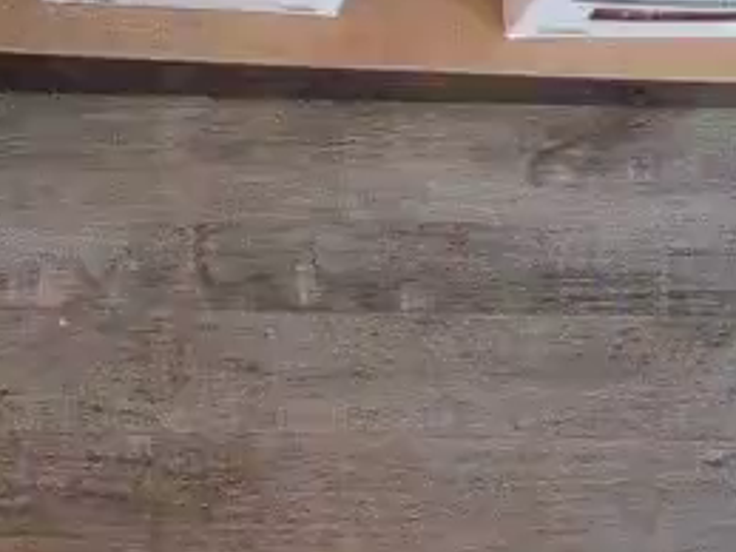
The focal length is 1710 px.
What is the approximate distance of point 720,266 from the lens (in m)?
0.776

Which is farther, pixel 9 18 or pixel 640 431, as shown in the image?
pixel 640 431

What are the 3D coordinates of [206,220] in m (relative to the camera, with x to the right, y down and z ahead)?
(-0.071, -0.024, 0.747)

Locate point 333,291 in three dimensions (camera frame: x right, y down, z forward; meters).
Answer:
(-0.015, 0.007, 0.750)

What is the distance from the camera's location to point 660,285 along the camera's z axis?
30.33 inches

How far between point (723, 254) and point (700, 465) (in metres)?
0.095

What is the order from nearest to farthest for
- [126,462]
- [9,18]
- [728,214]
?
[9,18] < [126,462] < [728,214]

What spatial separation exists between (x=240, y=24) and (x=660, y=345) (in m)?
0.237

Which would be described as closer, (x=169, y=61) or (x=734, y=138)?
(x=169, y=61)

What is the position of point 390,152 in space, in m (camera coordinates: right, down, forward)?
(0.010, -0.055, 0.763)

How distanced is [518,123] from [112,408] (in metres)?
0.221

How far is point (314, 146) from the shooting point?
759 mm

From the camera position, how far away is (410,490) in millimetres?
742

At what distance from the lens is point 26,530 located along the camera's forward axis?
0.718m

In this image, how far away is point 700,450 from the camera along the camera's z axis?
762 millimetres

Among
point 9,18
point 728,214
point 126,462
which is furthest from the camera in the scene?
point 728,214

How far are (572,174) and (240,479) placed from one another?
0.661 feet

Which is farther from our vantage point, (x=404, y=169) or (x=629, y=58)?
(x=404, y=169)

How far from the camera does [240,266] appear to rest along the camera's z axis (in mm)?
746

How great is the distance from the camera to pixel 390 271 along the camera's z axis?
2.477 feet

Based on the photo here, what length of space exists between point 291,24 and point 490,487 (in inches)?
8.59

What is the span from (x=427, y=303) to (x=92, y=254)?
148 millimetres

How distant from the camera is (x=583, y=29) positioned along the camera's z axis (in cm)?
69.1
